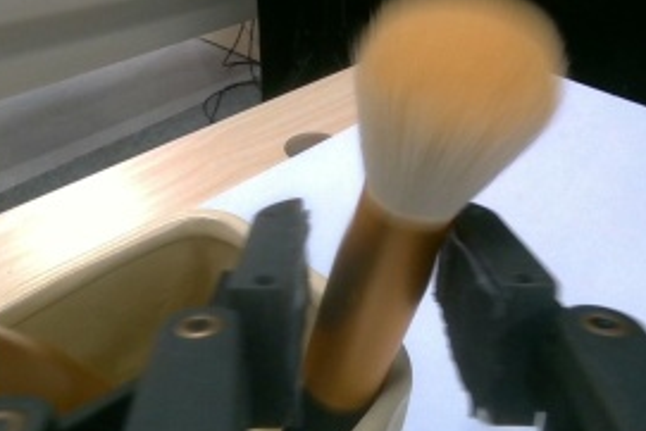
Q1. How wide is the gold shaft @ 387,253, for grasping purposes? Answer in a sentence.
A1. For the gold shaft @ 387,253, the width is 1.6cm.

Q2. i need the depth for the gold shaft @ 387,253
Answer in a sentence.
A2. From the viewpoint of this photo, the gold shaft @ 387,253 is 8.4cm away.

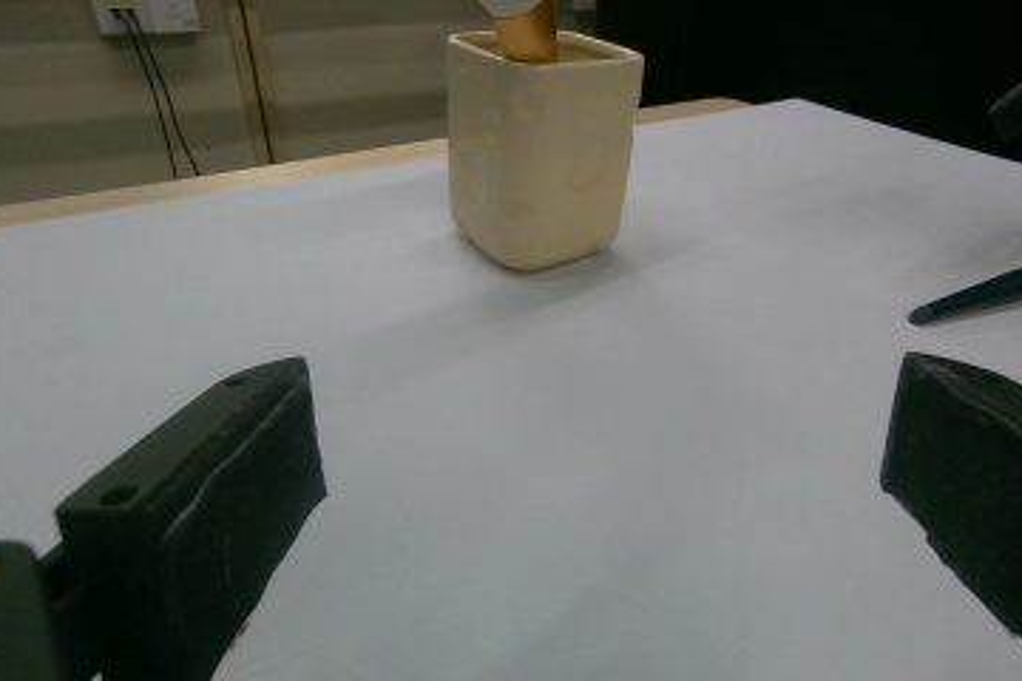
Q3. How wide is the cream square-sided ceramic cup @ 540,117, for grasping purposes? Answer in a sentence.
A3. For the cream square-sided ceramic cup @ 540,117, the width is 9.7cm.

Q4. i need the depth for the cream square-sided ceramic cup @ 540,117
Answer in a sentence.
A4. From the viewpoint of this photo, the cream square-sided ceramic cup @ 540,117 is 28.4cm away.

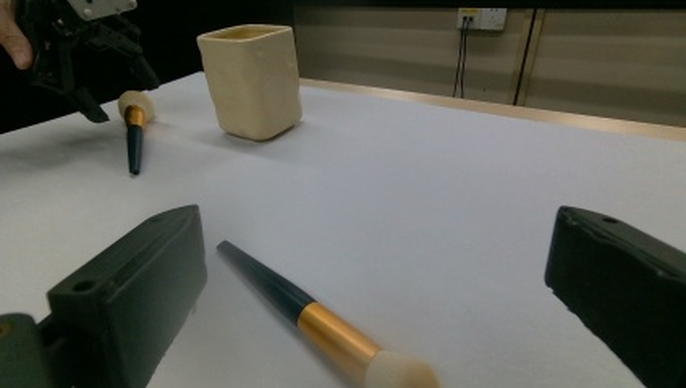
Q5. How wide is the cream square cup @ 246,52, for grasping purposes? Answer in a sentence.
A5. For the cream square cup @ 246,52, the width is 9.6cm.

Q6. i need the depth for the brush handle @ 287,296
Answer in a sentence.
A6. From the viewpoint of this photo, the brush handle @ 287,296 is 19.1cm away.

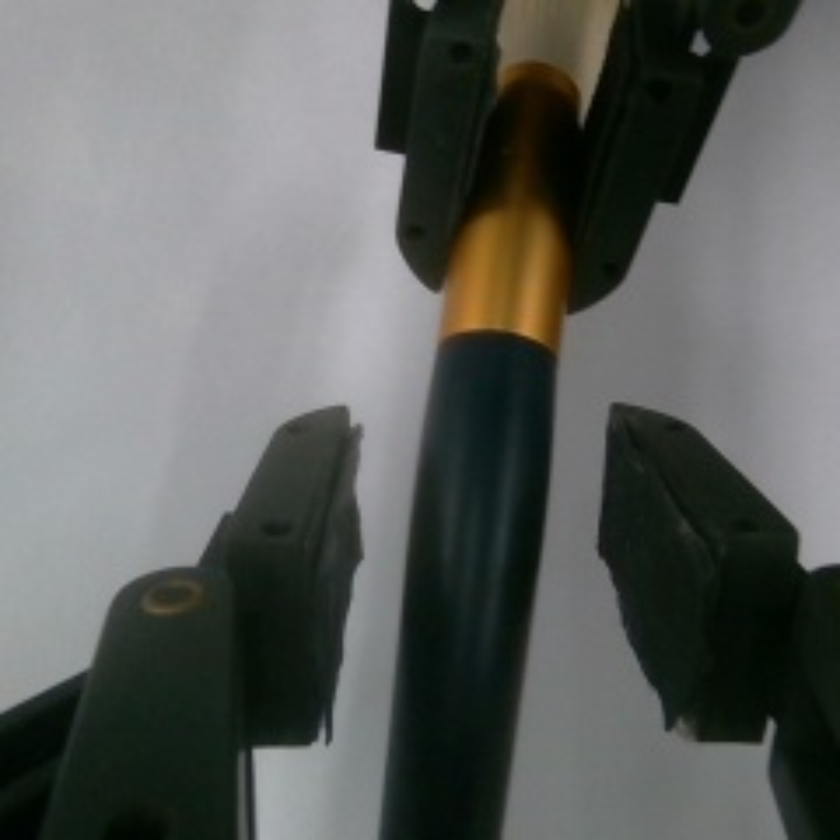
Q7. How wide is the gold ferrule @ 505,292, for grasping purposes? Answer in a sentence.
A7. For the gold ferrule @ 505,292, the width is 1.4cm.

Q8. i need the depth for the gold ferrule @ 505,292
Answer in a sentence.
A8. From the viewpoint of this photo, the gold ferrule @ 505,292 is 10.1cm away.

